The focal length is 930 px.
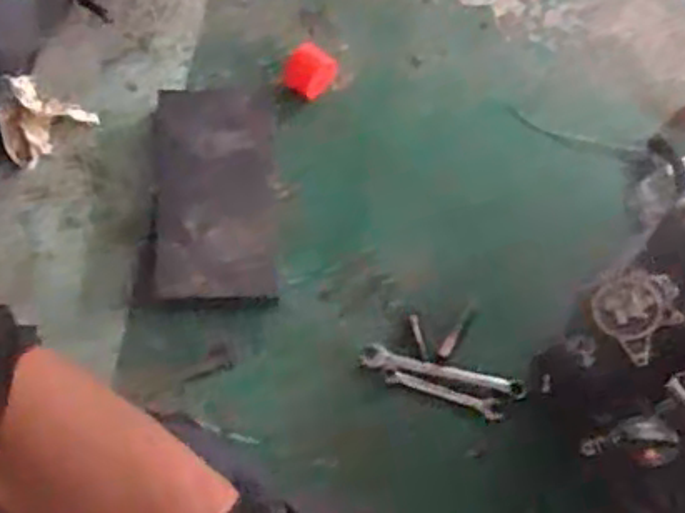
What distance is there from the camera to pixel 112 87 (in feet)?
4.217

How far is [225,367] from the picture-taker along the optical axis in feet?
3.653

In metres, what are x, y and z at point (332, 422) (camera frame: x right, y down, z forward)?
(-0.012, 0.194, 1.085)

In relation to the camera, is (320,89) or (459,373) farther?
(320,89)

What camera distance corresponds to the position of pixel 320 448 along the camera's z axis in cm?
107.5

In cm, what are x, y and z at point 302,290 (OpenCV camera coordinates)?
(-5.0, 4.3, 117.4)

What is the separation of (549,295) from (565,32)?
443 millimetres

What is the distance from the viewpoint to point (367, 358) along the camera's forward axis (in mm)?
1136

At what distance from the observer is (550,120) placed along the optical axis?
1317mm

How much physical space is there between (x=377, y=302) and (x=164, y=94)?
1.396 ft

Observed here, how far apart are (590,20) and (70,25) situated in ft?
2.477

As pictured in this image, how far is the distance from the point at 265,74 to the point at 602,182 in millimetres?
499

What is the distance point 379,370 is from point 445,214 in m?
0.251

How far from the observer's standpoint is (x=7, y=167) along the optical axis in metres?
1.257

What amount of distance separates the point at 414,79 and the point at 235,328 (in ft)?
1.510

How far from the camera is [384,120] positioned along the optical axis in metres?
1.314

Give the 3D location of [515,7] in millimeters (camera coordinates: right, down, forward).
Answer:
(263, -379, 1403)

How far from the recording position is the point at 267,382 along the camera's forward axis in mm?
1102

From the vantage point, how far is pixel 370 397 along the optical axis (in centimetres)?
110.8

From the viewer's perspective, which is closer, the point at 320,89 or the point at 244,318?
the point at 244,318

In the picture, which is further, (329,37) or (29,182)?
(329,37)
